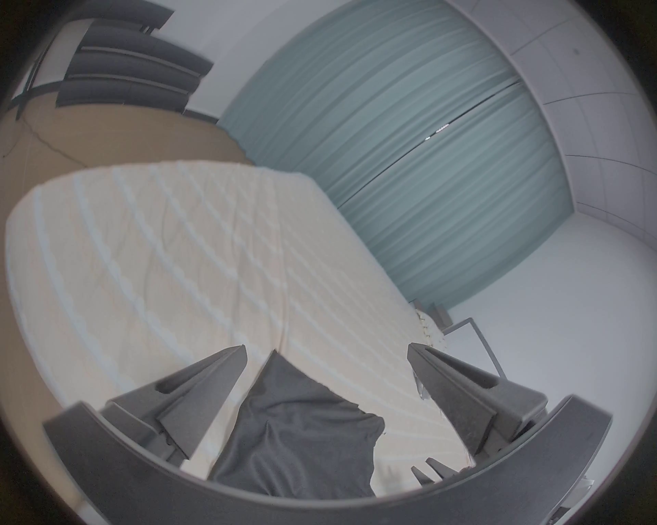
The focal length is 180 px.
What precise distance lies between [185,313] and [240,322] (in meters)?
0.085

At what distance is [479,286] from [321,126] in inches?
90.11

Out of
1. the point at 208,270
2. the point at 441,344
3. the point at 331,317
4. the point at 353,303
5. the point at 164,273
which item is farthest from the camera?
the point at 441,344

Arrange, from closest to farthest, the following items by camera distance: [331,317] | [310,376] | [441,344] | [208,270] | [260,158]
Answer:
[208,270] < [310,376] < [331,317] < [441,344] < [260,158]

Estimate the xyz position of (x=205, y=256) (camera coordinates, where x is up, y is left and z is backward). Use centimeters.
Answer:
(1.1, 20.5, -26.1)

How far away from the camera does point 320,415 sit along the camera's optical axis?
0.798ft

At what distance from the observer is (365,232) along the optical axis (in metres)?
1.613

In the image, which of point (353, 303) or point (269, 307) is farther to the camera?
point (353, 303)

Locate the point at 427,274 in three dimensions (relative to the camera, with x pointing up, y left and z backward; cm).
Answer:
(-11.6, -102.4, -166.8)

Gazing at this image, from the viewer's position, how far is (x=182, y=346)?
0.166m

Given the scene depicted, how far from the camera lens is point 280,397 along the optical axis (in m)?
0.213

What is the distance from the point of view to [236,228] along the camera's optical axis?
0.358 m

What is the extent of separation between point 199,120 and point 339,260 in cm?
195.5

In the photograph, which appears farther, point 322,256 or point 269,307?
point 322,256

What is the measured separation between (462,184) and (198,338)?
75.00 inches

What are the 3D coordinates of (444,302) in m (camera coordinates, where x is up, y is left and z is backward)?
(-0.448, -1.329, -1.769)

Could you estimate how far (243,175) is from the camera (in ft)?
1.629

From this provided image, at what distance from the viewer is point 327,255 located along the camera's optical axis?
26.48 inches

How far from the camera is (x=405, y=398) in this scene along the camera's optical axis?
1.678 ft

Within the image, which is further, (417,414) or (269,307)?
(417,414)

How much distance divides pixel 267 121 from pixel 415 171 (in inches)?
56.20

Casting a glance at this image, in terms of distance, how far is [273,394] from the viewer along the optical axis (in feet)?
0.685

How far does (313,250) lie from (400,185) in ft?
3.971
